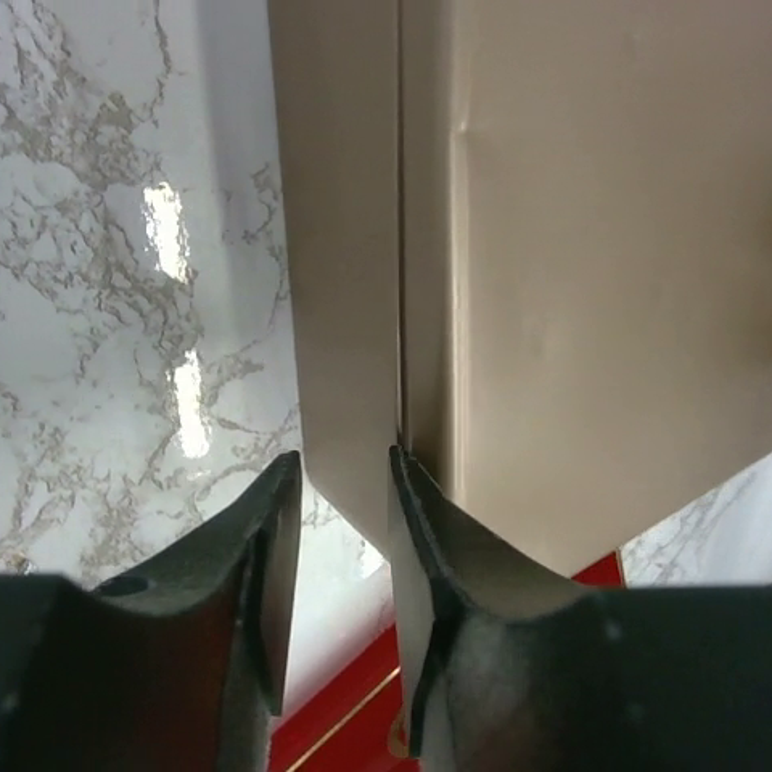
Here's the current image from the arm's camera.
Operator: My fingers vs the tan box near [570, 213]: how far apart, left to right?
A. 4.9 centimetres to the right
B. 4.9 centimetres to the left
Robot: A. 4.9 centimetres to the right
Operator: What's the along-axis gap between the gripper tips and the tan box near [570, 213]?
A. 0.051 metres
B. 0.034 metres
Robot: B. 0.034 metres
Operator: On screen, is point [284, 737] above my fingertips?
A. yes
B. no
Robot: B. no
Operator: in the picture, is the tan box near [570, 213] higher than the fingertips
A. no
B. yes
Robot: B. yes
